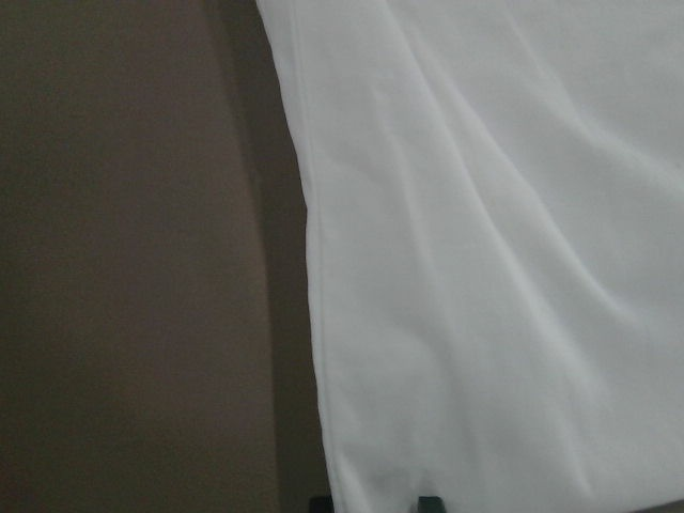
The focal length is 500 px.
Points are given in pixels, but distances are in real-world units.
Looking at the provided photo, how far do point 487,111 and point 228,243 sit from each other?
0.115 m

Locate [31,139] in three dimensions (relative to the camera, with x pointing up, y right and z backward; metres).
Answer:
(0.041, -0.107, -0.171)

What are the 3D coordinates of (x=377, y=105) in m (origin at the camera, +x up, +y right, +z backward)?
(0.059, 0.013, -0.190)

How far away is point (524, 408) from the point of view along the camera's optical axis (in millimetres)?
173

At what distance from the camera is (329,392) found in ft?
0.542

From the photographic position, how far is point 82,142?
0.568ft

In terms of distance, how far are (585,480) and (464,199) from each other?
10.8cm

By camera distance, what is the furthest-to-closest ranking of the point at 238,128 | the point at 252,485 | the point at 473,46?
the point at 473,46 > the point at 238,128 > the point at 252,485

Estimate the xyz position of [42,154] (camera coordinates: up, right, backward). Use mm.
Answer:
(36, -103, -170)

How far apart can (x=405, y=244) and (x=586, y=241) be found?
2.90 inches

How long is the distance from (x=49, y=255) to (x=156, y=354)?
0.158 ft

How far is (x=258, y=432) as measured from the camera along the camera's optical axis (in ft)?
0.530

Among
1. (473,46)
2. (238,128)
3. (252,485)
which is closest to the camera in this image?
(252,485)

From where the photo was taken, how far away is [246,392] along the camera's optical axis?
16.4cm

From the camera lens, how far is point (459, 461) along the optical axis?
16.7cm

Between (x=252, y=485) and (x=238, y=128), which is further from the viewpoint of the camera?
(x=238, y=128)

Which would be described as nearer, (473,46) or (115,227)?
(115,227)

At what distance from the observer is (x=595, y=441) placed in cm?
17.7

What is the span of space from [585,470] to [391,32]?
179 millimetres

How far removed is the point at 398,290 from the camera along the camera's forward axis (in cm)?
17.6

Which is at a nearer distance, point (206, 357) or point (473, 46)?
point (206, 357)

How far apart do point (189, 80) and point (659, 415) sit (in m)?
0.214

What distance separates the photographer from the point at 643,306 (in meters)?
0.192
